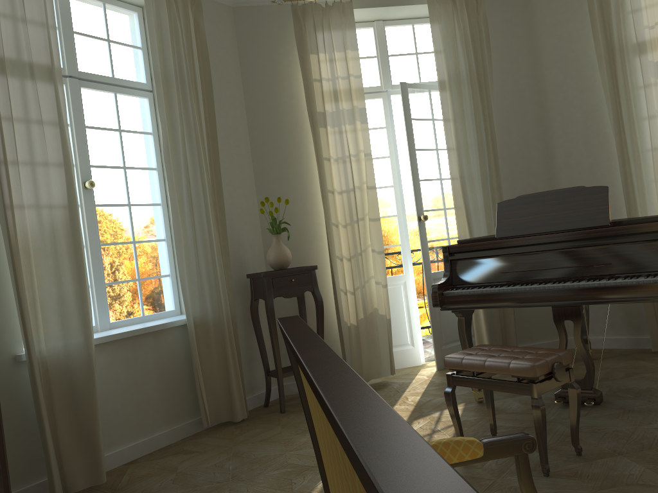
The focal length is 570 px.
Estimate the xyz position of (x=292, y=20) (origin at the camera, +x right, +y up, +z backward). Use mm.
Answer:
(-328, 2042, -5151)

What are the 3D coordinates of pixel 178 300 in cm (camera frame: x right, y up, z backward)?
(-123, -44, -466)

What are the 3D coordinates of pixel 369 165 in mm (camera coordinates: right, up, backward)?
(361, 719, -5041)

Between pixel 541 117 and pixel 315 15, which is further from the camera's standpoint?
pixel 541 117

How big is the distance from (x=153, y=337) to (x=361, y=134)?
2484 mm

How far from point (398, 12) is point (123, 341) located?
12.7 feet

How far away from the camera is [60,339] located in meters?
3.35

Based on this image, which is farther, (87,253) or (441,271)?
(441,271)

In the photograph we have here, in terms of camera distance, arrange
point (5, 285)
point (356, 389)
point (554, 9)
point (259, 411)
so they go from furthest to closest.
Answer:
point (554, 9) > point (259, 411) > point (5, 285) > point (356, 389)

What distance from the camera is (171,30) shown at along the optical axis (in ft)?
14.0

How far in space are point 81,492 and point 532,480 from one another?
288cm

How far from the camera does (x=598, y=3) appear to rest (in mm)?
4932

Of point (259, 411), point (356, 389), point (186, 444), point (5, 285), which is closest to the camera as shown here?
point (356, 389)

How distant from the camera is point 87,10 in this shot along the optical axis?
4277 millimetres

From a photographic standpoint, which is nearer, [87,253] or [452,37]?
[87,253]

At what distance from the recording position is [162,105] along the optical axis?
4125 mm

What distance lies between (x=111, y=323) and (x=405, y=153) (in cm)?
958

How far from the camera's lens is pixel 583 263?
11.5 ft

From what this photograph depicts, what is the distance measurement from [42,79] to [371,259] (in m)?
2.94

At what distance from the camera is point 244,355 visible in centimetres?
475

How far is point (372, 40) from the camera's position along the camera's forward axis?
5581 millimetres

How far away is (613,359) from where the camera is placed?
485 cm

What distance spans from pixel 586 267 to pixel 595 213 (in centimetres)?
34
